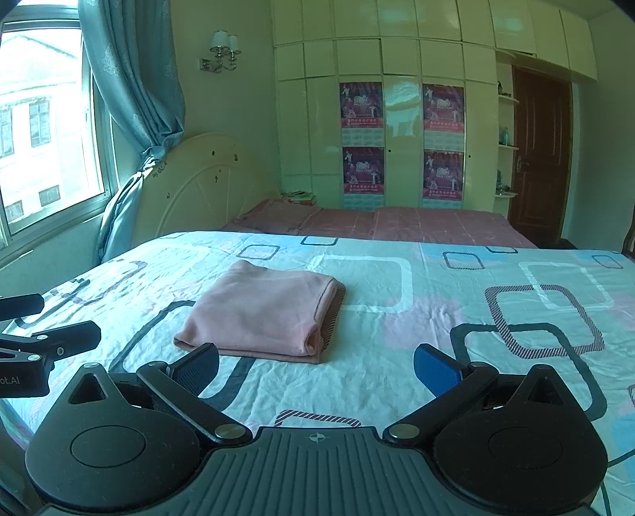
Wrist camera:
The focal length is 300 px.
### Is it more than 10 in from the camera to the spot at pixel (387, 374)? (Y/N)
Y

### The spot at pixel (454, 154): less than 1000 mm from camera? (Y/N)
N

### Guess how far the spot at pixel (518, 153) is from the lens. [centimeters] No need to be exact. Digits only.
248

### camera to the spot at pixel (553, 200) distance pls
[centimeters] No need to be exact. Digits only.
257

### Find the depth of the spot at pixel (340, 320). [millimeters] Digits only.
521

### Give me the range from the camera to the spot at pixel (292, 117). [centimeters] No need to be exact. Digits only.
249

